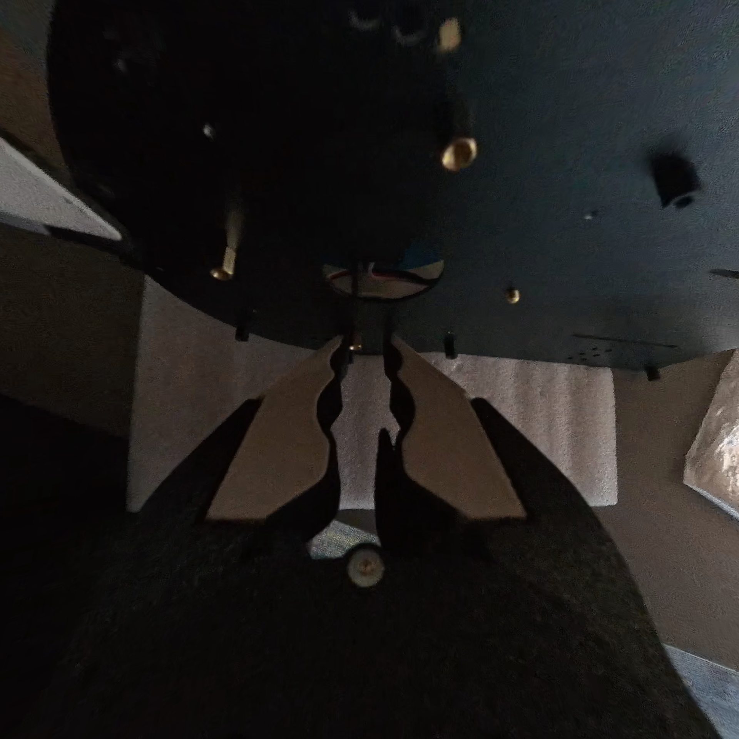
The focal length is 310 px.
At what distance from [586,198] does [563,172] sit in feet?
0.039

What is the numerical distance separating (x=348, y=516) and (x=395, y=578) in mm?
134

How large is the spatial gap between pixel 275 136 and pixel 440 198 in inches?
1.53

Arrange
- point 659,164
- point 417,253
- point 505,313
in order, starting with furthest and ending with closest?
point 505,313 > point 417,253 > point 659,164

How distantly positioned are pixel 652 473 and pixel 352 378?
0.206 metres

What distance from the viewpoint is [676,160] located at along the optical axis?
65 millimetres

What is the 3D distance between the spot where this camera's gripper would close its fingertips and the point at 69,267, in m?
0.162

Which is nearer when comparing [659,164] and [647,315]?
[659,164]

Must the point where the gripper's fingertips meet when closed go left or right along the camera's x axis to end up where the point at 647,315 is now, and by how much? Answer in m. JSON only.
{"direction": "right", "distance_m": 0.120}

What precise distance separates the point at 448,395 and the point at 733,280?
10.9 cm

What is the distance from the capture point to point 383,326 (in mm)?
146

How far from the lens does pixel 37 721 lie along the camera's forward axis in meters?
0.040

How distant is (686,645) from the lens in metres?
0.197

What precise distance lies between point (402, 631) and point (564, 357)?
18.2 centimetres

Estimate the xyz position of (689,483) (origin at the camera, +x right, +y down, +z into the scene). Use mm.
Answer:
(210, 75, 204)

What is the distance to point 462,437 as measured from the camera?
3.20 inches

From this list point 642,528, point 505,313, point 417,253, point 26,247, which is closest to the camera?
point 417,253

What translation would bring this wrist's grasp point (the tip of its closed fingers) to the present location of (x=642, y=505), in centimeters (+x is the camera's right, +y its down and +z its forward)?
(17.6, 10.3, 4.7)

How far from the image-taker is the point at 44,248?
0.162m

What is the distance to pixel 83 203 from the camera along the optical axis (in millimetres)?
73

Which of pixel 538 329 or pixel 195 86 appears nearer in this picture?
pixel 195 86

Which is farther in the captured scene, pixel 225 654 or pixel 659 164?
pixel 659 164

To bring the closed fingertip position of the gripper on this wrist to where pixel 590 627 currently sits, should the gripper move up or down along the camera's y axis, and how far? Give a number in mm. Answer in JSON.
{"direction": "down", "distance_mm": 55}

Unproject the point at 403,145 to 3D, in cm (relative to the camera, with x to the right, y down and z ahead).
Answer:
(0.7, -4.5, 6.3)

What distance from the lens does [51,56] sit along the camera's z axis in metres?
0.050

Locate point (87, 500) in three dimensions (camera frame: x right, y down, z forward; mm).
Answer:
(-140, 65, 155)

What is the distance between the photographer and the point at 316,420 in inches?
3.41
